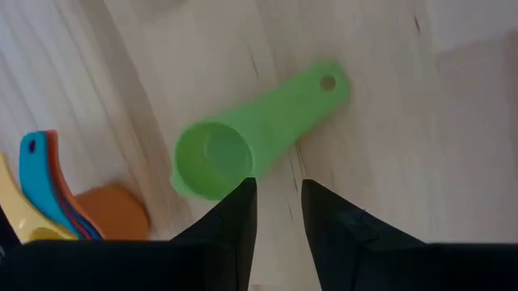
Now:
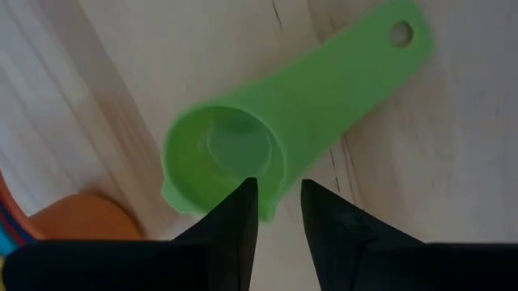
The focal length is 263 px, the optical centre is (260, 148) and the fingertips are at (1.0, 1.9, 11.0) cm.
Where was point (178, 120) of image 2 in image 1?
[186, 130]
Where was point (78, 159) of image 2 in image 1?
[108, 157]
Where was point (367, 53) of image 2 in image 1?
[306, 92]
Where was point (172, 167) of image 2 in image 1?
[180, 165]
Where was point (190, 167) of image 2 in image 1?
[191, 163]
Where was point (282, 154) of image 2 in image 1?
[252, 157]
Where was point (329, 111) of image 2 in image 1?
[282, 127]
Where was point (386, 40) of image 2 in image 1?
[318, 86]
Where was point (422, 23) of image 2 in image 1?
[342, 77]
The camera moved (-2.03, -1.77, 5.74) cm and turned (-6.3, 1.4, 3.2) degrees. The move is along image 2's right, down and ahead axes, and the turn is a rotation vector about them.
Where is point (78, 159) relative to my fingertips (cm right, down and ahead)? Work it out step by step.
Match in image 1: (108, 157)
Lens distortion: small
Without the rotation = (108, 157) rotated by (6.3, -1.4, -3.2) degrees = (99, 137)
Shift in y = 137 - 159 = -22 px
Pixels from centre = 137 - 148 = -11 px
Depth = (focal length * move down - pixels from centre * move ahead) / shift = (263 * (-1.77) - (-11) * 5.74) / (-22) = (-465.51 - (-63.14)) / (-22) = -402.37 / (-22) = 18.3 cm
Right of the camera = (x - centre x) * depth / focal length = (78 - 260) * 18.3 / 263 = -12.7 cm
Down from the camera = (y - centre y) * depth / focal length = (159 - 148) * 18.3 / 263 = 0.8 cm
Offset = (right, down, depth) - fingertips = (-12.7, 0.8, 18.3) - (1.0, 1.9, 11.0) = (-13.7, -1.1, 7.3) cm
If I closed now, would that point be between the fingertips? no
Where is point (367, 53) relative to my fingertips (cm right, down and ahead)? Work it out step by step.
Match in image 1: (306, 92)
Lens distortion: small
Without the rotation = (306, 92) rotated by (6.3, -1.4, -3.2) degrees = (297, 59)
Shift in x = 297 - 367 = -70 px
Pixels from centre = 297 - 260 = 37 px
Depth = (focal length * move right - pixels from centre * move ahead) / shift = (263 * (-2.03) - 37 * 5.74) / (-70) = (-533.89 - 212.38) / (-70) = -746.27 / (-70) = 10.7 cm
Right of the camera = (x - centre x) * depth / focal length = (367 - 260) * 10.7 / 263 = 4.4 cm
Down from the camera = (y - centre y) * depth / focal length = (53 - 148) * 10.7 / 263 = -3.9 cm
Offset = (right, down, depth) - fingertips = (4.4, -3.9, 10.7) - (1.0, 1.9, 11.0) = (3.4, -5.8, -0.3) cm
If I closed now, would that point be between the fingertips? no
